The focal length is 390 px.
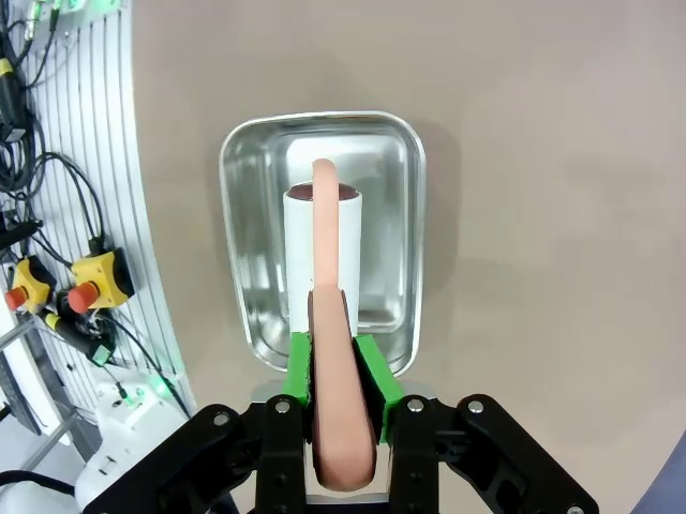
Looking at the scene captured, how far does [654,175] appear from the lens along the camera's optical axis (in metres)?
0.231

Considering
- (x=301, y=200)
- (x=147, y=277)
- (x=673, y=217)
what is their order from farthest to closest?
(x=147, y=277), (x=673, y=217), (x=301, y=200)

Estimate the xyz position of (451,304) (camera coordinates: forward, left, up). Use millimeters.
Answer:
(304, -86, -33)

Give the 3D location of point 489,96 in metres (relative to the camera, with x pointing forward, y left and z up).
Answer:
(0.242, -0.101, 0.116)

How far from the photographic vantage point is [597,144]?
235mm

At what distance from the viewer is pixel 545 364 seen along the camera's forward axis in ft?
1.008

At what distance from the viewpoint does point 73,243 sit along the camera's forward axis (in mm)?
546

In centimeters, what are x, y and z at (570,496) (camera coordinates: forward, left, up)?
(6.6, -5.1, -5.3)

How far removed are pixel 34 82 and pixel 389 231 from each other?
64.1 centimetres

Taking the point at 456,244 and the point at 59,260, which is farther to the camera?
the point at 59,260

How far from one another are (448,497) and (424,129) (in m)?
0.402

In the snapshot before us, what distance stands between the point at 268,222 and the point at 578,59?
268 mm

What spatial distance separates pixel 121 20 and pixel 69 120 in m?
0.179

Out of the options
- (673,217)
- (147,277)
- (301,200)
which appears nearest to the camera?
(301,200)

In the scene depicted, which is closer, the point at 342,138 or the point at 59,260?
the point at 342,138

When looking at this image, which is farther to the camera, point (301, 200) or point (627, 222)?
point (627, 222)

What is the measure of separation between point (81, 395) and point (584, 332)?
3.088 feet

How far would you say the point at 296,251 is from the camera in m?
0.205

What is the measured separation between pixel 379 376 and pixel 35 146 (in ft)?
2.286

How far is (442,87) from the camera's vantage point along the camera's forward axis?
0.246 meters

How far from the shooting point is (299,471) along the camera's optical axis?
7.8 centimetres

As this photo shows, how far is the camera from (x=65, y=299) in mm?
581

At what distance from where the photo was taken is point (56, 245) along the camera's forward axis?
55.9 cm
